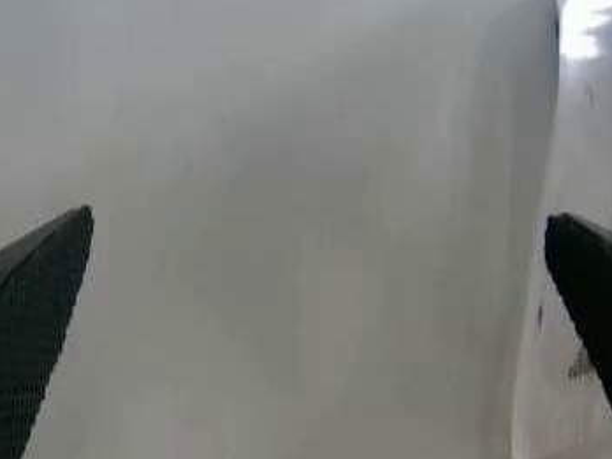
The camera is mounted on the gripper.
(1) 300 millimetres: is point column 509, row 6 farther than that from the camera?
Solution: yes
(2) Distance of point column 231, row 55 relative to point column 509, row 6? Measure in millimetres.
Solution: Straight line: 226 millimetres.
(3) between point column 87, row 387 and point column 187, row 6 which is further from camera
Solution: That's point column 87, row 387.
